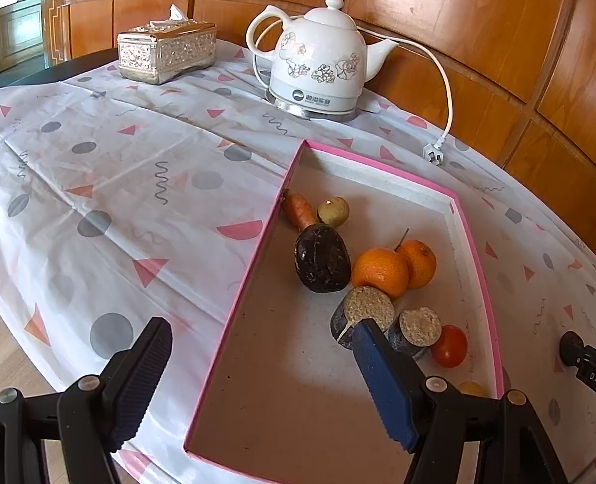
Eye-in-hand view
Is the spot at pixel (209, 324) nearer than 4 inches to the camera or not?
No
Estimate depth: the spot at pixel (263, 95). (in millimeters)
I'd estimate 452 millimeters.
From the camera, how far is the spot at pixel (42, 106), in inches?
It's about 12.9 inches away.
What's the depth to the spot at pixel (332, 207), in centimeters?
Depth: 24.9 centimeters.
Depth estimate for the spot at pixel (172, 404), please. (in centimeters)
Depth: 14.3 centimeters.
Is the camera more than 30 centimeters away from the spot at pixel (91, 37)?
Yes
